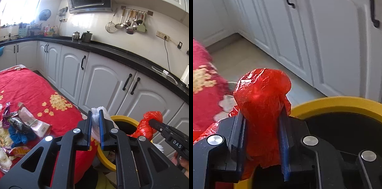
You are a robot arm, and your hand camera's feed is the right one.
Query: Distance from camera to the crumpled red plastic bag @ (263, 101): does it exceed 8 centimeters?
Result: yes
Query: Ranking pixel (300, 9) and pixel (240, 20) by distance from the camera, which comes out farther?
Result: pixel (240, 20)
Query: Depth of pixel (211, 41) minus depth of pixel (195, 61)?
Result: 130.2 centimeters
Query: Distance of pixel (230, 185) from the lens?
Result: 26.2 centimeters
Query: Please tell me the depth of pixel (235, 35) as seen from the camera.
Result: 181.3 centimeters
Query: Depth reading at pixel (276, 93)?
Result: 10.4 centimeters
Query: What's the spatial distance between pixel (240, 20) and the crumpled red plastic bag @ (263, 101)?
Result: 156.0 centimeters
